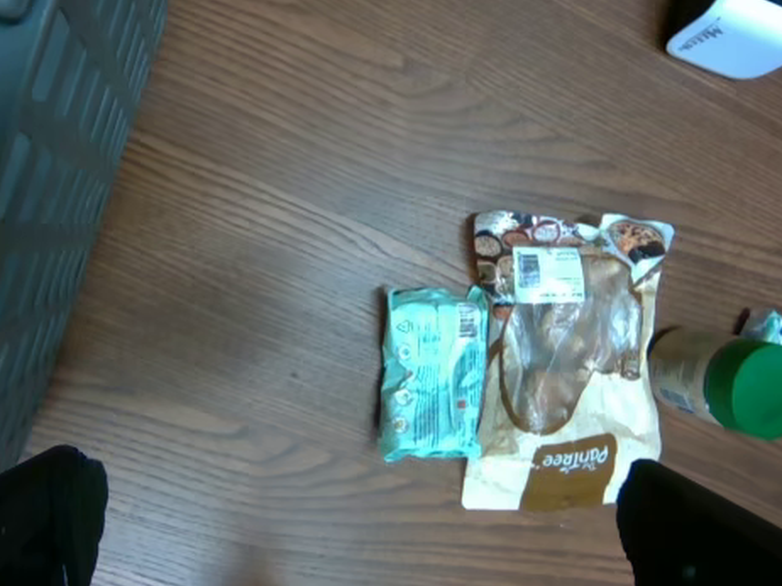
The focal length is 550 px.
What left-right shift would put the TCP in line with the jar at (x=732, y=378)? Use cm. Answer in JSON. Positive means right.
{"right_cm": 25.0}

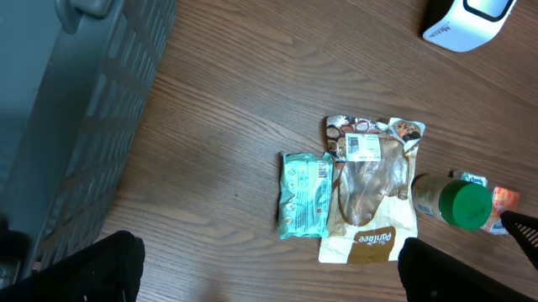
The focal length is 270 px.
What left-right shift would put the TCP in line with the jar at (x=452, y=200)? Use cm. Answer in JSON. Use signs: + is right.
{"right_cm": 24.7}

